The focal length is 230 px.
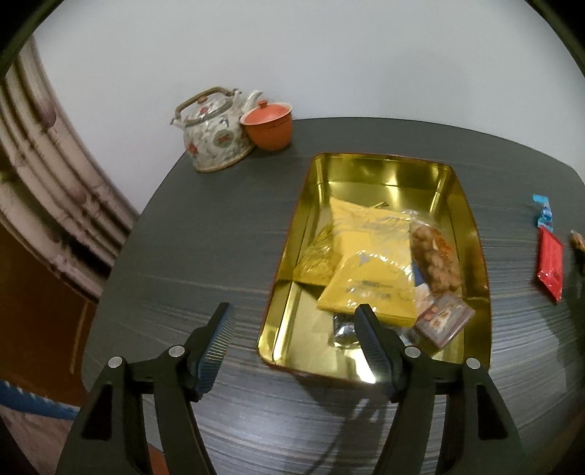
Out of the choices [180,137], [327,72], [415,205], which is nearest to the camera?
[415,205]

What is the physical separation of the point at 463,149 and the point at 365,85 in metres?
0.218

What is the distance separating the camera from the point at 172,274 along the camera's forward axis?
25.3 centimetres

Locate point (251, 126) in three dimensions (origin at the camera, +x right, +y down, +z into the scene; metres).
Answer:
(-0.063, -0.187, 0.308)

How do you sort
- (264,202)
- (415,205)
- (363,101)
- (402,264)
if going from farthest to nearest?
(363,101) > (264,202) > (415,205) > (402,264)

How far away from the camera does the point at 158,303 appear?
0.764ft

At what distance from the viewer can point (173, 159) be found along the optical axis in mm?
553

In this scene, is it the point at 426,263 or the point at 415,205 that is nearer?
the point at 426,263

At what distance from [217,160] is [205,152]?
2.7 centimetres

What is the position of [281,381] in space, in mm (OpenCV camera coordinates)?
(-10, 114, 167)

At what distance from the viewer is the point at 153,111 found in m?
0.415

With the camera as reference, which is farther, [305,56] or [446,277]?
[305,56]

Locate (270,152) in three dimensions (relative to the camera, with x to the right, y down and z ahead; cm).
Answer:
(-3.9, -16.2, 36.3)

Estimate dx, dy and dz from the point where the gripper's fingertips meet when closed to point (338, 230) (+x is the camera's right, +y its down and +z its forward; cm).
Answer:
(3.3, -4.7, 2.9)

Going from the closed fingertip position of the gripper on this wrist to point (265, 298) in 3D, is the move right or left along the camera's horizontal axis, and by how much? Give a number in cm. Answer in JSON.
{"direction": "left", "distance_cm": 2.6}

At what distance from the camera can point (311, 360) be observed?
173 mm

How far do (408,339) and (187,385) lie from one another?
155 millimetres

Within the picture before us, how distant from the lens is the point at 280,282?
0.179 m

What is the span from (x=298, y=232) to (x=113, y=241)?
0.880 meters

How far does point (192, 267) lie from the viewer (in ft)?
0.831

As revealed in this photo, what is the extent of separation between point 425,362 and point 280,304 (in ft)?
0.437

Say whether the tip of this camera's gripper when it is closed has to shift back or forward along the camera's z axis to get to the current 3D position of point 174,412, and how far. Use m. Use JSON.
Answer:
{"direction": "back", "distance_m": 0.086}

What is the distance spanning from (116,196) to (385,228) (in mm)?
958

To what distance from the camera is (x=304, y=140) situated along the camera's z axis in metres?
0.367

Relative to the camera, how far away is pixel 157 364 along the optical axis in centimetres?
6.7

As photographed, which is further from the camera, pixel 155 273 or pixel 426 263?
pixel 155 273

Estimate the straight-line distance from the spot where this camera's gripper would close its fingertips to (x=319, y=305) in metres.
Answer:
0.017
